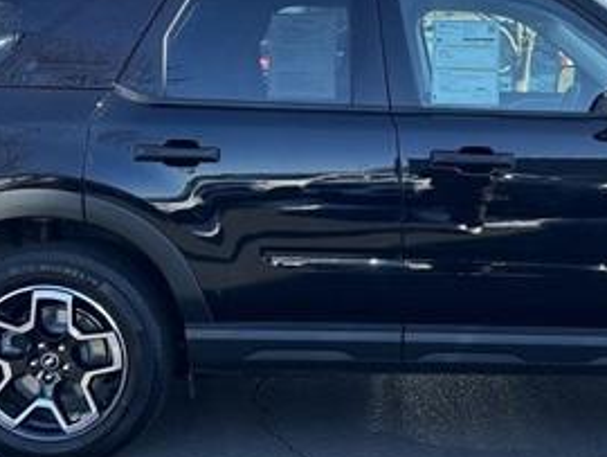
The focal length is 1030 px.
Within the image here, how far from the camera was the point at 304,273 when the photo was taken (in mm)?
3747

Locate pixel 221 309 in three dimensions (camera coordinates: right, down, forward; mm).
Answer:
(-291, 291, 3839)

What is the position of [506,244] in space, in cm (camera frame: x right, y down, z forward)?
(72, 6, 360)

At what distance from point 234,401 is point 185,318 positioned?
859 millimetres

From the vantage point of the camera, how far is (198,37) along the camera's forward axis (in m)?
3.83

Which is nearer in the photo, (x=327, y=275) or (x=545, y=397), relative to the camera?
(x=327, y=275)

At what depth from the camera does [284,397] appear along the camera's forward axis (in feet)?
15.2

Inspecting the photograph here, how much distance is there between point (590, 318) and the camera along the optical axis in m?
3.63

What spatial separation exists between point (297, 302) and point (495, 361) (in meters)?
0.75

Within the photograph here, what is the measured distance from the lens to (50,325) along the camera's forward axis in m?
3.96

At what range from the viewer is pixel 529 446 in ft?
13.0

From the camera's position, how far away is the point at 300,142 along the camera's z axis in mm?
3672

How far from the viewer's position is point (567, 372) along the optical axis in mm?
3695

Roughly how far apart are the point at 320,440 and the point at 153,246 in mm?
1034

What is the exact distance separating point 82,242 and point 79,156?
0.36m

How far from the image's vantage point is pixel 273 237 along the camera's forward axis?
3.73m

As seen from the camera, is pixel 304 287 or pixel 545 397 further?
pixel 545 397

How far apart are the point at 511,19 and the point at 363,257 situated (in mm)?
1043

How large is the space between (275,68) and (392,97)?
448 mm

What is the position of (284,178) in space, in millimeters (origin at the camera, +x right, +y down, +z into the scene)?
(-65, -176, 3678)
